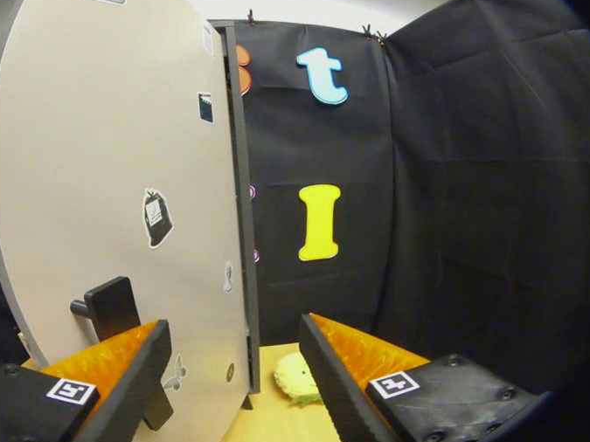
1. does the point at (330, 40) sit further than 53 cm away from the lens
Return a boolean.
True
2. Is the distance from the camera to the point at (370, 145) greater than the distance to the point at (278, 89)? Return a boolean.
True
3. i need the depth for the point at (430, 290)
95.4 cm
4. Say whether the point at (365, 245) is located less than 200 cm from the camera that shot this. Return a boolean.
True
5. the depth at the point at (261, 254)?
94.6 cm
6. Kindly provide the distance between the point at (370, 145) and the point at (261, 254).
60.0 cm
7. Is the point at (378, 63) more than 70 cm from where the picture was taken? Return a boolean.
True
